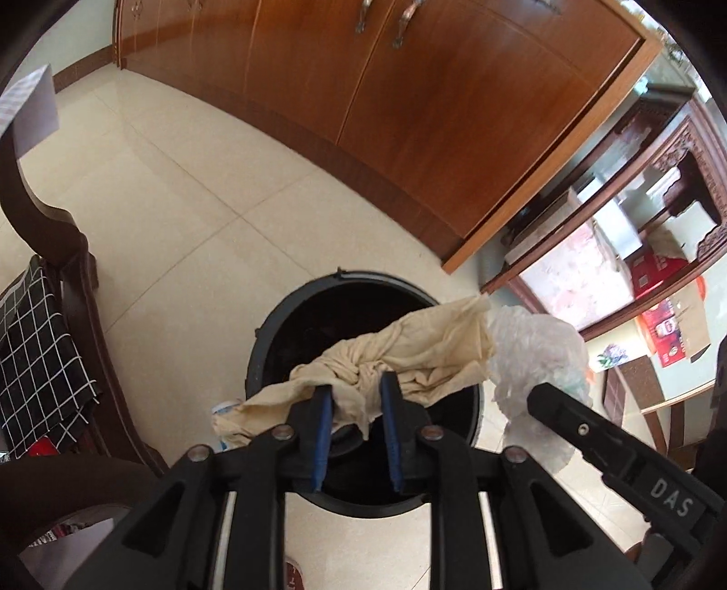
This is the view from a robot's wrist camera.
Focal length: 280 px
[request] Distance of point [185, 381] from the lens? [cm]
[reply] 39.2cm
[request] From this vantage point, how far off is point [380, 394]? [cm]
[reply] 11.1cm
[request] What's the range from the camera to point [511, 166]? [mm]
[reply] 400mm
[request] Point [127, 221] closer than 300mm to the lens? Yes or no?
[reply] no
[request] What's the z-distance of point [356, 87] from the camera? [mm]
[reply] 449mm
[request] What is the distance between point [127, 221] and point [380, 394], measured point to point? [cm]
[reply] 68.4cm
